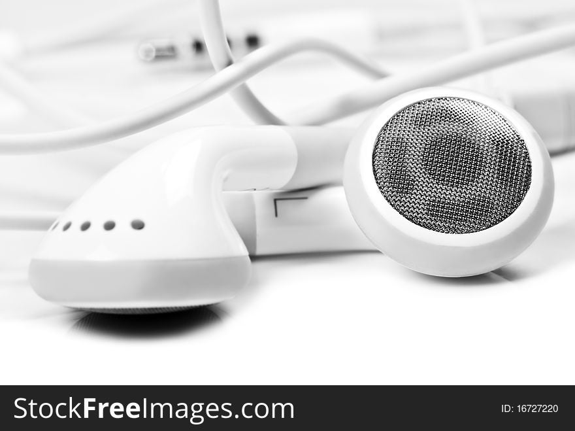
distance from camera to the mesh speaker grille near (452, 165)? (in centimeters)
7.7 cm
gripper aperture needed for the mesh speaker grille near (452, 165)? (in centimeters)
1.3 cm
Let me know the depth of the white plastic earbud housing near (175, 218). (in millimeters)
69 mm
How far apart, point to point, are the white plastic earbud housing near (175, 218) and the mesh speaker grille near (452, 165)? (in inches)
0.9 in
